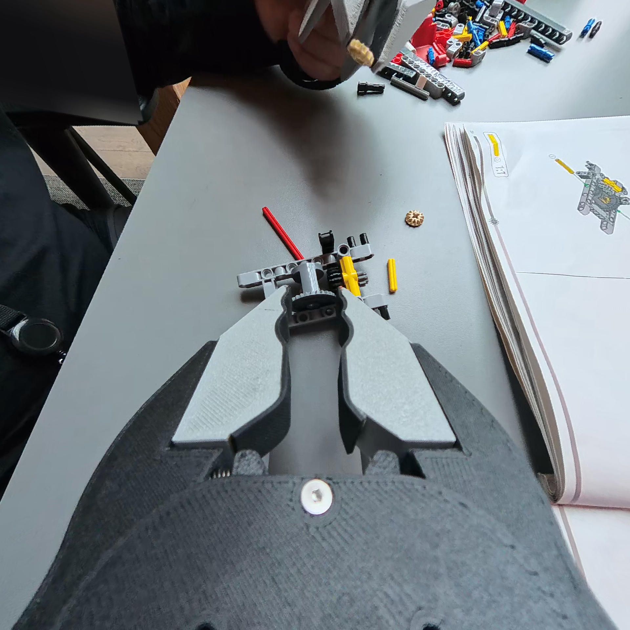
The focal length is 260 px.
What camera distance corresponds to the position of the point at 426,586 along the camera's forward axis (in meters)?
0.04

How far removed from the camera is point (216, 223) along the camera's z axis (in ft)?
0.65

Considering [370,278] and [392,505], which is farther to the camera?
[370,278]

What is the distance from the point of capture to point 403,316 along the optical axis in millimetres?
166

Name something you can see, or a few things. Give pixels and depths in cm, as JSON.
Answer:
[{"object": "open instruction booklet", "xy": [552, 306], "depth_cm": 15.3}, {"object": "red axle", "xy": [283, 233], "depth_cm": 18.7}, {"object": "partly built assembly", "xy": [308, 278], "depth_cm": 15.0}, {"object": "short yellow axle", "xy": [392, 275], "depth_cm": 17.2}, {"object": "table", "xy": [238, 163], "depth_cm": 22.0}]

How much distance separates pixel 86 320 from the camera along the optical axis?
17.5cm

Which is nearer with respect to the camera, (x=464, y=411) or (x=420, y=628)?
(x=420, y=628)

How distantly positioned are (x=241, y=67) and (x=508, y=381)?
345mm

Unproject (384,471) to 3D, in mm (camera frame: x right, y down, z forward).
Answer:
(15, 34, 57)

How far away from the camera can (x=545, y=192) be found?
0.19 metres

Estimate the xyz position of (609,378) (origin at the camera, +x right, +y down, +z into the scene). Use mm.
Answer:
(151, 33, 136)

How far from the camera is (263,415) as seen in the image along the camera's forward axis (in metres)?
0.07

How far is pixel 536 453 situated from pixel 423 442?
0.12 metres

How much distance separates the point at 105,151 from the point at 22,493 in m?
1.64

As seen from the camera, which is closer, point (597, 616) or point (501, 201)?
point (597, 616)

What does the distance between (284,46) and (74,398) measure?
11.65 inches

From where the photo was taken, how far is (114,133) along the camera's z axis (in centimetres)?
129.4

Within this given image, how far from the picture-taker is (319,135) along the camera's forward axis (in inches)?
8.94
